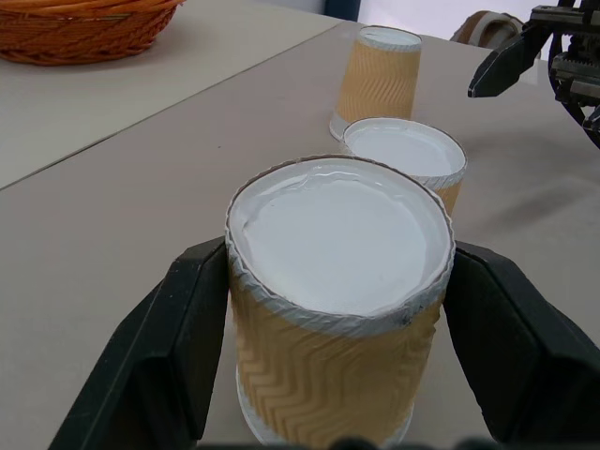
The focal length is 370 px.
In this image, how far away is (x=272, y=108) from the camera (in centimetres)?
35.7

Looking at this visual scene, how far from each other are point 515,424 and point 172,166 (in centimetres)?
25.0

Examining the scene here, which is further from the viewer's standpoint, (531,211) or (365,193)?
(531,211)

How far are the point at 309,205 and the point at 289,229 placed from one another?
11 millimetres

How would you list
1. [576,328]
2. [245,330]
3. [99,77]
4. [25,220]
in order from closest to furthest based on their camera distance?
1. [576,328]
2. [245,330]
3. [25,220]
4. [99,77]

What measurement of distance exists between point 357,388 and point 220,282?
41mm

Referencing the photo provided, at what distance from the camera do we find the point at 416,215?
99 mm

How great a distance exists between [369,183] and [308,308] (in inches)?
1.91

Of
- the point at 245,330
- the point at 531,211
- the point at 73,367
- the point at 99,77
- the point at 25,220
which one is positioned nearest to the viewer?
the point at 245,330

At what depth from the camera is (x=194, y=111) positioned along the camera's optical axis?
13.27 inches

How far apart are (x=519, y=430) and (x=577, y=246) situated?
0.223 m

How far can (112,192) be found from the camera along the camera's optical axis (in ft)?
0.775

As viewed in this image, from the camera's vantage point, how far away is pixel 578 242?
242mm

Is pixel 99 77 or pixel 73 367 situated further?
pixel 99 77

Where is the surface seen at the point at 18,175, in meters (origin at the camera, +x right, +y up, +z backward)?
(-0.184, 0.032, -0.240)

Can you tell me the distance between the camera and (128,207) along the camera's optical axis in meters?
0.226

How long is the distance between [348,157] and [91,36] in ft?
1.234

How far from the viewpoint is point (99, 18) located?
0.357 metres

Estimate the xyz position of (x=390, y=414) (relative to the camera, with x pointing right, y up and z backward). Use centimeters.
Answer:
(2.4, -4.9, -9.5)

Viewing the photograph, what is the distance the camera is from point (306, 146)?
1.001 feet

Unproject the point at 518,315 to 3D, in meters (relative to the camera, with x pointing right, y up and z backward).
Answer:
(0.039, -0.016, -0.065)

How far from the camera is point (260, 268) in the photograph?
84mm
